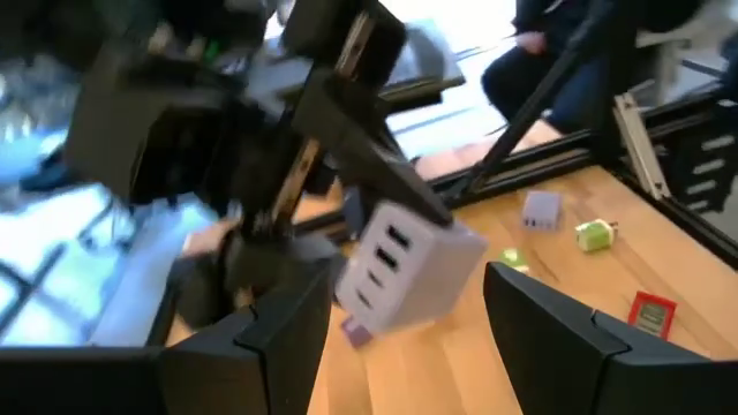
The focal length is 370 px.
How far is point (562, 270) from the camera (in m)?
0.46
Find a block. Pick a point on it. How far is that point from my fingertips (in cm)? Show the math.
Where the fingertips would meet: pixel (407, 276), depth ≈ 11.0 cm
Block: pixel (542, 209), depth ≈ 51.7 cm
Forward = object depth - fingertip depth = 51.7 - 11.0 = 40.7 cm
Right of the fingertips ≈ 22.6 cm
Down from the fingertips ≈ -2.2 cm
Total distance = √(forward² + right² + down²) = √(40.7² + 22.6² + (-2.2)²) = 46.6 cm
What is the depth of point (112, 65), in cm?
13.4
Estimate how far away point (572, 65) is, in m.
0.48
